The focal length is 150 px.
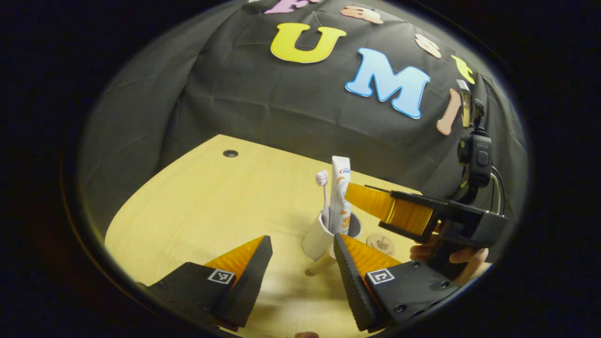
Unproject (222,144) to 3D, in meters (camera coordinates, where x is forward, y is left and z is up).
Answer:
(0.577, 0.342, 0.144)

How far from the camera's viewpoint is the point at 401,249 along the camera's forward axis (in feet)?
1.01

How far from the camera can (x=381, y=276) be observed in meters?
0.06

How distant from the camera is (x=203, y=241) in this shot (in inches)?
8.24

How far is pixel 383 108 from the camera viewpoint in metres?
0.54

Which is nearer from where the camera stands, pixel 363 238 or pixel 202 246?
pixel 202 246

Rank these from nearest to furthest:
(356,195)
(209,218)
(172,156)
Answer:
(356,195) < (209,218) < (172,156)

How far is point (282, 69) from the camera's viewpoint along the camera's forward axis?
1.611 feet

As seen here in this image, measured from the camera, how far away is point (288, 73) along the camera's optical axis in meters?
0.50

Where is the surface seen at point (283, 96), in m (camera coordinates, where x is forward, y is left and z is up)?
(0.557, 0.075, 0.371)

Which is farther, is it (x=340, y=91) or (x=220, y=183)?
(x=340, y=91)

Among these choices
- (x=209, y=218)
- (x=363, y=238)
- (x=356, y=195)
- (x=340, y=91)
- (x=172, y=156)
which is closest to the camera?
(x=356, y=195)

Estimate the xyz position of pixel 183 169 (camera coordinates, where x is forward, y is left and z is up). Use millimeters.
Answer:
(359, 361, 15)

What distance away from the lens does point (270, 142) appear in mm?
669

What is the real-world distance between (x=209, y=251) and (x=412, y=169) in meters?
0.86

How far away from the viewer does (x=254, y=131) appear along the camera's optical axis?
0.65m

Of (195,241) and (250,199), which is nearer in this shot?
(195,241)

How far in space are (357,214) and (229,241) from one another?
350 mm

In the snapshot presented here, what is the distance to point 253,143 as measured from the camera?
670 mm

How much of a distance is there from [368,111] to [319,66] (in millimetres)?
303

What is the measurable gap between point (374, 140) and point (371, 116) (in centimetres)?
13.0

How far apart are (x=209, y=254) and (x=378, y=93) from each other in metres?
0.81

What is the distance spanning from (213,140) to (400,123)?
875 mm
